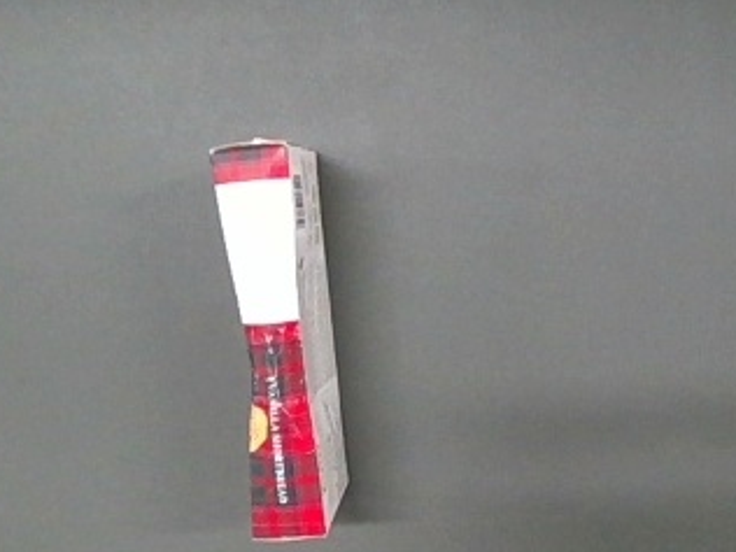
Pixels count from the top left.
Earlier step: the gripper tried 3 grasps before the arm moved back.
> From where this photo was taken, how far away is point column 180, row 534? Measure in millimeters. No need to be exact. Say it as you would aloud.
Five hundred sixty-four millimetres.
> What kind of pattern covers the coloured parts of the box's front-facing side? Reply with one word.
Plaid
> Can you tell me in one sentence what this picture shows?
A narrow, slightly crumpled box with red and black checks, a blank white panel and a grey side sits alone on a plain dark grey surface.
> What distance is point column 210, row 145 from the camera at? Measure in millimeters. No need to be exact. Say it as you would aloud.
Five hundred forty-four millimetres.
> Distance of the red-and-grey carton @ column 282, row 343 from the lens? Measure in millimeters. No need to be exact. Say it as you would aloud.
Four hundred seventy-five millimetres.
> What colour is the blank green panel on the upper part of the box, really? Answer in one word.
White
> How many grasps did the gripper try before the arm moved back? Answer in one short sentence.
The gripper tried 3 grasps.
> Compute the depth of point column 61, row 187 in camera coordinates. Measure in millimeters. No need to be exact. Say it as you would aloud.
Five hundred forty-two millimetres.
